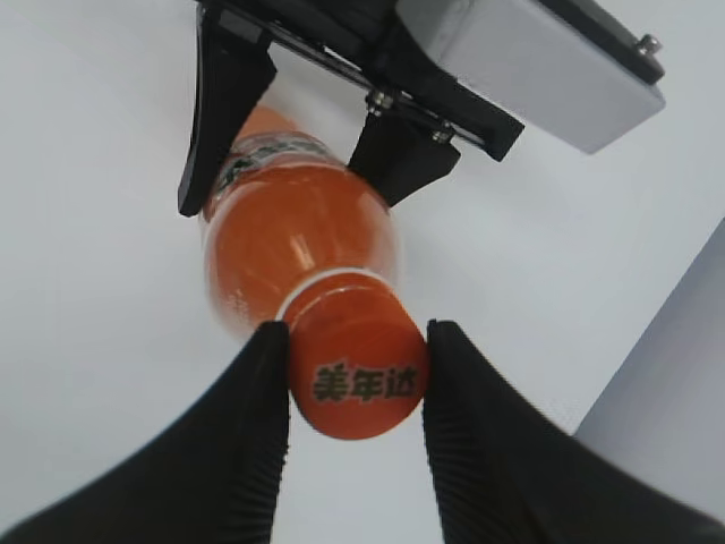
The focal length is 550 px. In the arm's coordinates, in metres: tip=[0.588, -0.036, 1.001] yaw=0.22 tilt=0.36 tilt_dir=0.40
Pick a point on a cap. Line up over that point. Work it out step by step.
Cap: at (357, 379)
Where the gripper would land: (359, 368)
Gap right in the picture ≈ -0.004 m
Gap up in the picture ≈ 0.005 m
Picture right, in the arm's axes = (cos(yaw), sin(yaw)) = (cos(0.22), sin(0.22)) = (0.976, 0.218)
Picture up, in the arm's axes = (-sin(yaw), cos(yaw)) = (-0.218, 0.976)
Move = gap right * picture right + gap up * picture up = -0.004 * (0.976, 0.218) + 0.005 * (-0.218, 0.976) = (-0.005, 0.004) m
Target = tip + move = (0.588, -0.036) + (-0.005, 0.004) = (0.583, -0.032) m
Distance to move = sqrt((-0.005)^2 + 0.004^2) = 0.006 m
Lined up before the move (within 0.02 m)? 0.006 < 0.02, so yes
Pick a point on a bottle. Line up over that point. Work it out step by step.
Bottle: at (290, 239)
Where the gripper would land: (359, 368)
Gap right in the picture ≈ -0.005 m
Gap up in the picture ≈ 0.019 m
Picture right, in the arm's axes = (cos(yaw), sin(yaw)) = (cos(0.22), sin(0.22)) = (0.976, 0.218)
Picture up, in the arm's axes = (-sin(yaw), cos(yaw)) = (-0.218, 0.976)
Move = gap right * picture right + gap up * picture up = -0.005 * (0.976, 0.218) + 0.019 * (-0.218, 0.976) = (-0.009, 0.017) m
Target = tip + move = (0.588, -0.036) + (-0.009, 0.017) = (0.579, -0.019) m
Distance to move = sqrt((-0.009)^2 + 0.017^2) = 0.019 m
Lined up before the move (within 0.02 m)? 0.019 < 0.02, so yes
